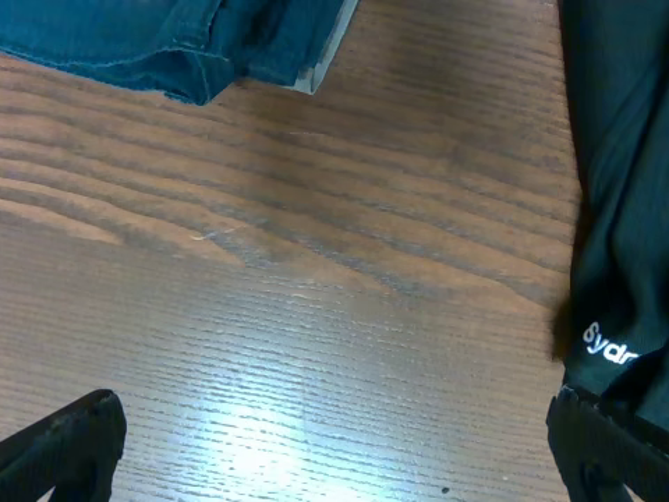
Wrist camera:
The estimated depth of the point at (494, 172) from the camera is 227 millimeters.
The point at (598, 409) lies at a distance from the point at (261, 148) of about 185 millimeters.
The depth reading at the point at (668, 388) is 199 millimeters.
